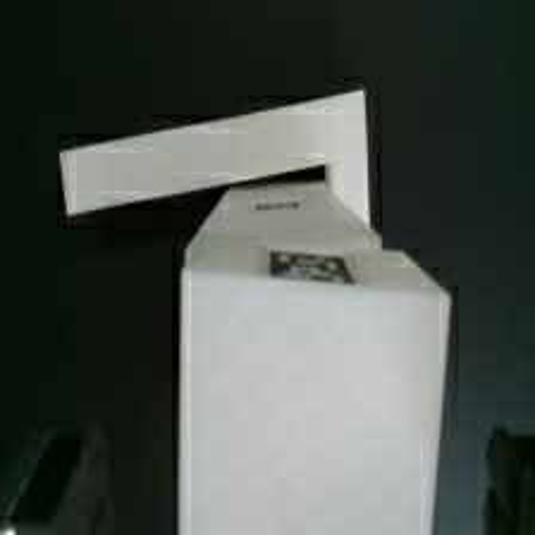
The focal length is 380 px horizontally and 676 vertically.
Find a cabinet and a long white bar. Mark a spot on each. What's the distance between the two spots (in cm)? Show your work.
Cabinet: pixel (316, 383), depth ≈ 8.5 cm
Long white bar: pixel (216, 156), depth ≈ 21.2 cm
Gap in the image plane ≈ 6.4 cm
Depth gap = 21.2 − 8.5 = 12.7 cm
Distance = √(gap in the image plane² + depth gap²) = √(6.4² + 12.7²) = 14.2 cm
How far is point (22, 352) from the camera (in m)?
0.253
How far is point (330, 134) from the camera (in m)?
0.213
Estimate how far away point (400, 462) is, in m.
0.086
